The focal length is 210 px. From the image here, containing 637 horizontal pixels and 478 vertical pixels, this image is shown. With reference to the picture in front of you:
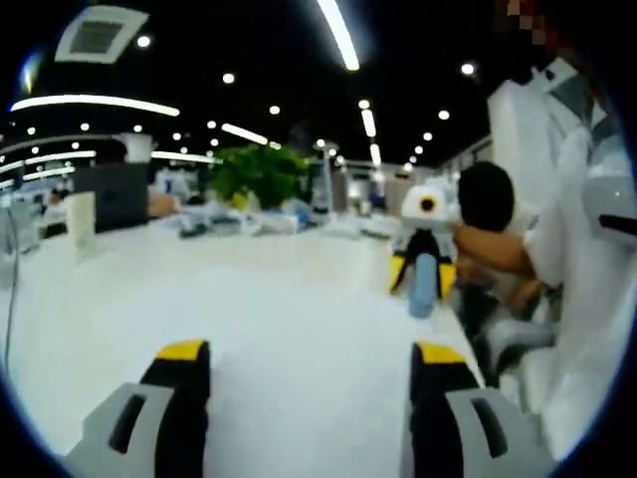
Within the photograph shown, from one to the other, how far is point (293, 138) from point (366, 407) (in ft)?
7.18

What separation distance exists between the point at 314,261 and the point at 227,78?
3.80 metres

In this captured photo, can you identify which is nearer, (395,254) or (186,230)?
(395,254)

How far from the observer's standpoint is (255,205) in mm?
590

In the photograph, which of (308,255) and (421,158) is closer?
(308,255)

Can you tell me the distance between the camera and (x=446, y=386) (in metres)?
0.06

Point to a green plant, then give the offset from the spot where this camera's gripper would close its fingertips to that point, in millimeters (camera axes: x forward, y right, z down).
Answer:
(262, 171), offset (402, -141, -249)

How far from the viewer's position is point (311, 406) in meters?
0.10

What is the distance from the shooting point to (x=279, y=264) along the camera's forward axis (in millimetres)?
335

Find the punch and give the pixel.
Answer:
[422, 290]

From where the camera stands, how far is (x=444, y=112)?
275.0 centimetres

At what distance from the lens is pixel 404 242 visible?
0.949 ft

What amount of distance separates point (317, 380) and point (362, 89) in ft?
13.21

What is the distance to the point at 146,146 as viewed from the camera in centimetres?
377.8

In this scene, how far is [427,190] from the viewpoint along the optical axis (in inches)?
10.71

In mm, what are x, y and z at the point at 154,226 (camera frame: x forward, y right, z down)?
(586, -569, -71)

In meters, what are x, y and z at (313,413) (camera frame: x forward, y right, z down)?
(0.091, -0.002, 0.093)

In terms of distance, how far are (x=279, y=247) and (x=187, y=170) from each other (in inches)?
229.40

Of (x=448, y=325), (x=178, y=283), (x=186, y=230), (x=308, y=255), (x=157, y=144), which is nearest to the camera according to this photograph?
(x=448, y=325)

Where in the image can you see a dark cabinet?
[109,194]
